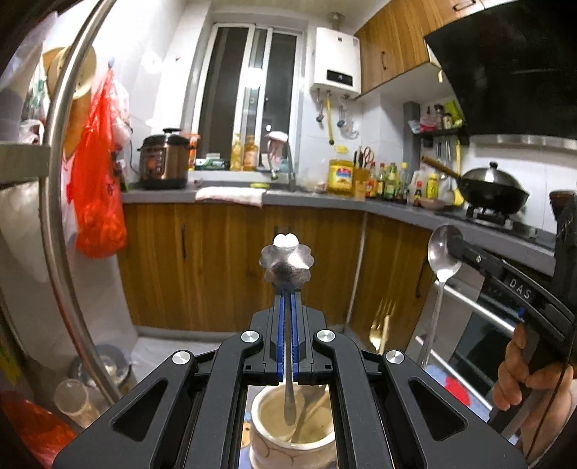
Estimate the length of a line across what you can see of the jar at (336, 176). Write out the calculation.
True size: about 15.4 cm
Endpoints: (328, 175), (352, 178)
Size in pixels = sqrt((352 - 328)^2 + (178 - 175)^2) = 24 px
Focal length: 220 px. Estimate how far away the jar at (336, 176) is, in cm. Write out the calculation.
Distance from the camera = focal length * true size / size in pixels = 220 * 15.4 / 24 = 141.2 cm
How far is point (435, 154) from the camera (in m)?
1.09
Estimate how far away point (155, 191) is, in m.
0.80
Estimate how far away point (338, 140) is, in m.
1.45
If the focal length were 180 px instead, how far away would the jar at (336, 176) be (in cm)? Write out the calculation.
Distance from the camera = focal length * true size / size in pixels = 180 * 15.4 / 24 = 115.5 cm
